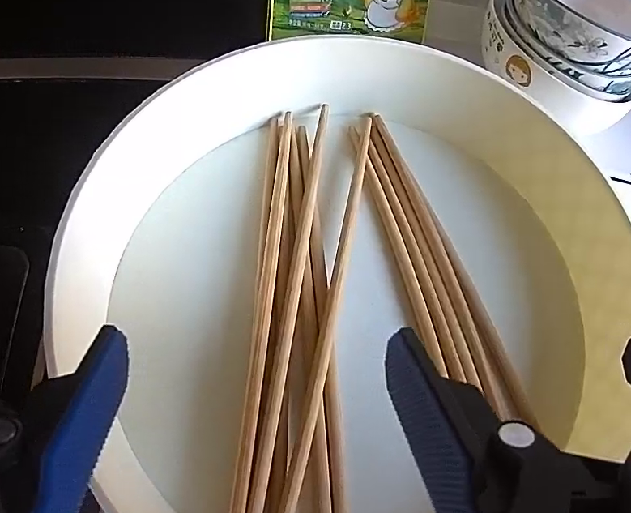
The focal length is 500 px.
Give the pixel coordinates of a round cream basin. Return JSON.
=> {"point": [616, 233]}
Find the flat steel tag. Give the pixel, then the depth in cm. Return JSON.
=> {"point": null, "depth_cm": null}
